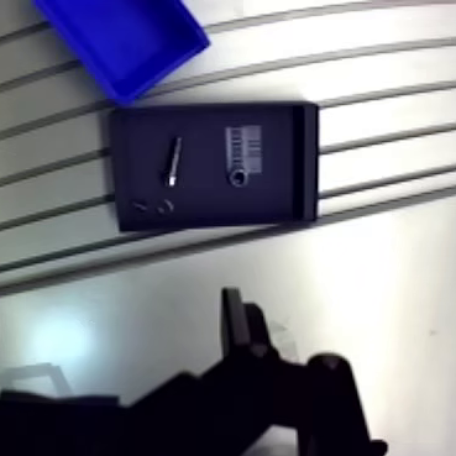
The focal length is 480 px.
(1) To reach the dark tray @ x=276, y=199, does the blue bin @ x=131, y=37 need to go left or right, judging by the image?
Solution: right
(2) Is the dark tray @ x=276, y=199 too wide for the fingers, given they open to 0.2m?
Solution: no
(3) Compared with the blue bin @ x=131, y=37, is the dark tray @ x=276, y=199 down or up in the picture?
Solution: down
